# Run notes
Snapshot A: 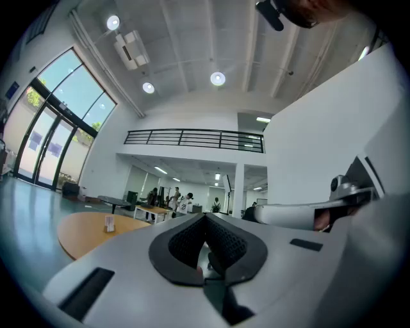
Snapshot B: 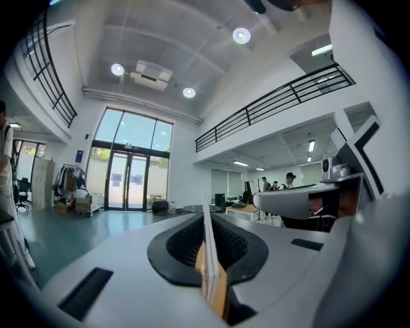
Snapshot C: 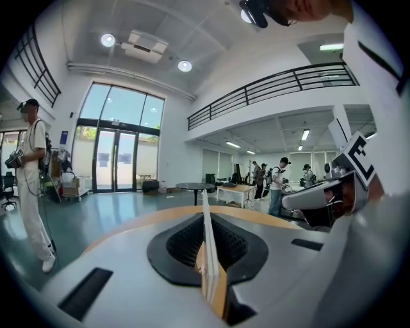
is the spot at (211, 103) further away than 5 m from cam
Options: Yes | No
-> No
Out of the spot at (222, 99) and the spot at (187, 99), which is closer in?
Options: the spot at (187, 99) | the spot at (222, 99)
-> the spot at (222, 99)
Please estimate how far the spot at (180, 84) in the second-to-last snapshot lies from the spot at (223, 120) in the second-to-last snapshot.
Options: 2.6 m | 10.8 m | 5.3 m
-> 2.6 m
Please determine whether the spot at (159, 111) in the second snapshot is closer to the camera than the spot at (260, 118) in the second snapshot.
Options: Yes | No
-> No
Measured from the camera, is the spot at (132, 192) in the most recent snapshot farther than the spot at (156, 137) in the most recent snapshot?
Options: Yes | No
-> No
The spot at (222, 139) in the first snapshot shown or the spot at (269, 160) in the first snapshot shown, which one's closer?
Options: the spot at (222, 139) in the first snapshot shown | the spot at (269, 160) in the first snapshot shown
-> the spot at (269, 160) in the first snapshot shown
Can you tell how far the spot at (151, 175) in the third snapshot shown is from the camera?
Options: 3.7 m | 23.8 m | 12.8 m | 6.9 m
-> 3.7 m
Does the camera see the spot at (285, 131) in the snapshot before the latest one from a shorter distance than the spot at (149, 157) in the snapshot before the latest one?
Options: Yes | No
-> Yes
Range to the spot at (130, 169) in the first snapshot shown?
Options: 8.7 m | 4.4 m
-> 4.4 m
